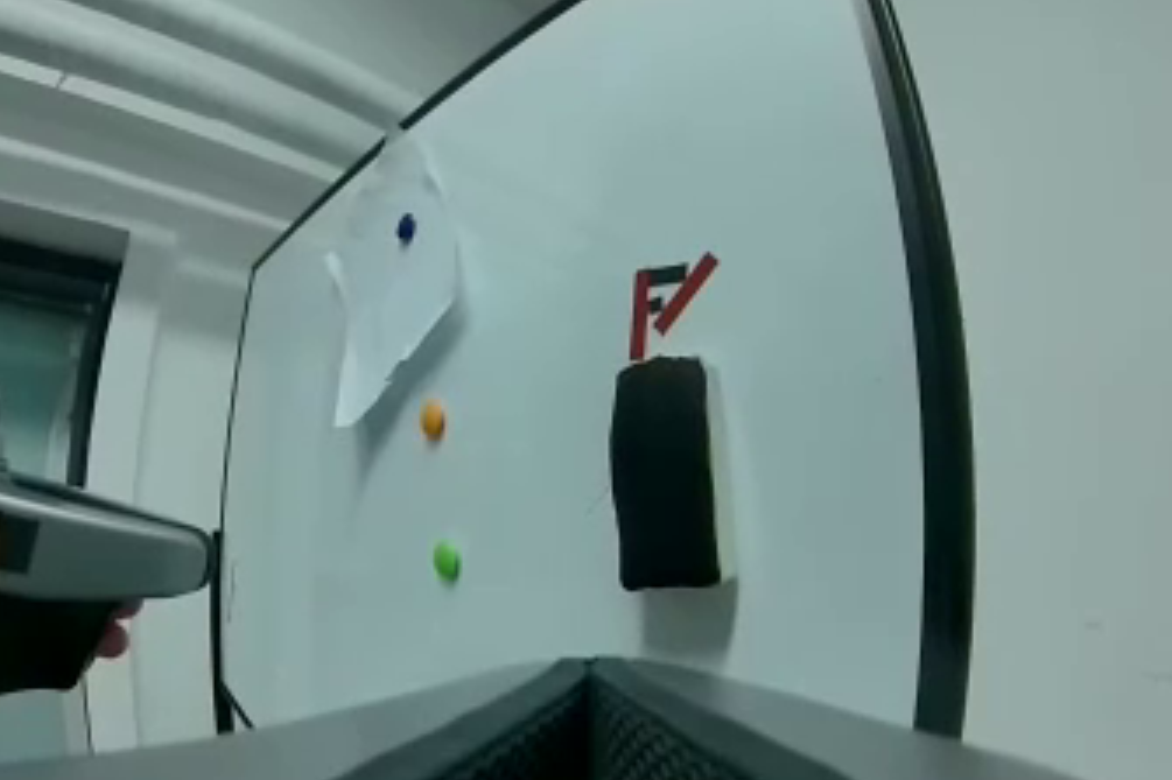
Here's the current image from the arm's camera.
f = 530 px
Query: How long is the eraser at its longest point? Measure in cm. Roughly is fine.
Result: It comes to about 11 centimetres.
Query: I'd like the distance from the camera to the eraser. Measure in cm. Roughly is fine.
Result: Estimated at 25 centimetres.
